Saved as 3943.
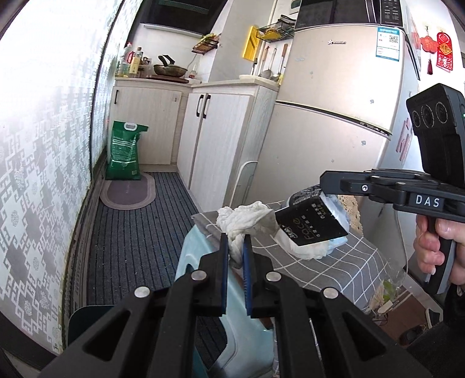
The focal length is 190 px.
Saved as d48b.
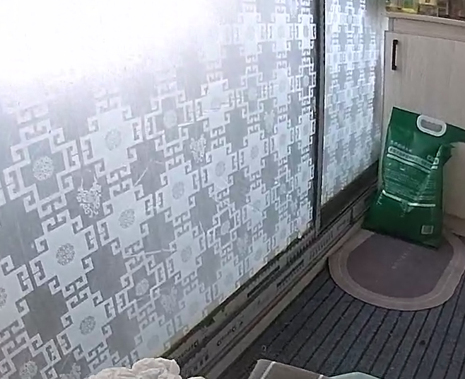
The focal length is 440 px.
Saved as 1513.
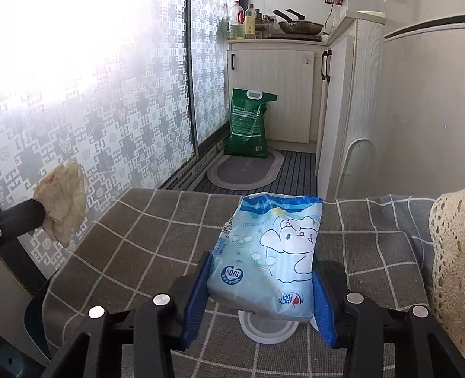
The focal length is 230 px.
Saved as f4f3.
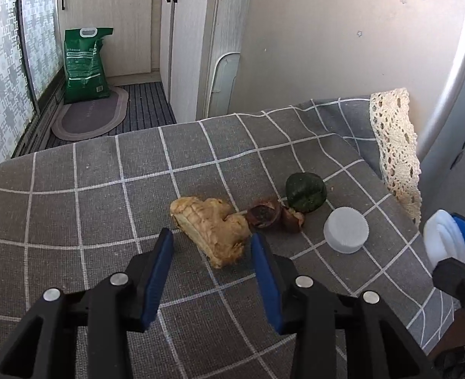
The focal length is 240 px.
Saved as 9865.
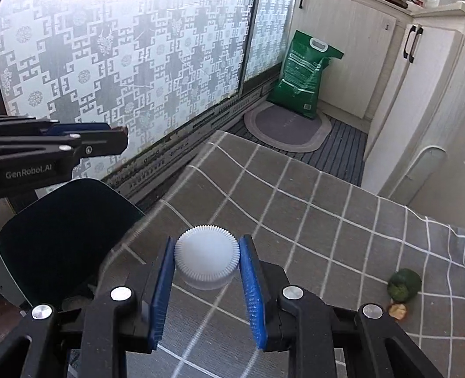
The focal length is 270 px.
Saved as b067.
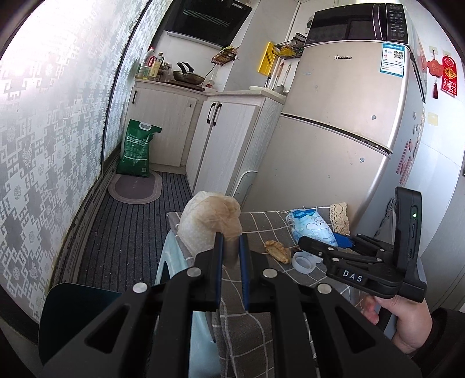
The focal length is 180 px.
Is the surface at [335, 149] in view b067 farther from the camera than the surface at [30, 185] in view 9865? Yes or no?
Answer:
yes
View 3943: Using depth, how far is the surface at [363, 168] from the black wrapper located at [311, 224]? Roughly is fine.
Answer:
roughly 286 millimetres
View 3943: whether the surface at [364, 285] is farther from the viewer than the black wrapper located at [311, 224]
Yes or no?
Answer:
yes
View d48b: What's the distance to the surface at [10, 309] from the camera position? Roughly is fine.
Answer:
roughly 459 millimetres
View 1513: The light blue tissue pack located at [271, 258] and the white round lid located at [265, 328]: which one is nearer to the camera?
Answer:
the light blue tissue pack
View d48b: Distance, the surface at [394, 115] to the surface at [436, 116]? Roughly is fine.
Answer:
roughly 139 millimetres
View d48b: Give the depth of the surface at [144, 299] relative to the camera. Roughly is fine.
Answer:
roughly 657 millimetres
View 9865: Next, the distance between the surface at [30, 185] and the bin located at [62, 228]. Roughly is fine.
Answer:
roughly 403 millimetres
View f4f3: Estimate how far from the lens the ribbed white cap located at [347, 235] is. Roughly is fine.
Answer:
roughly 135 millimetres
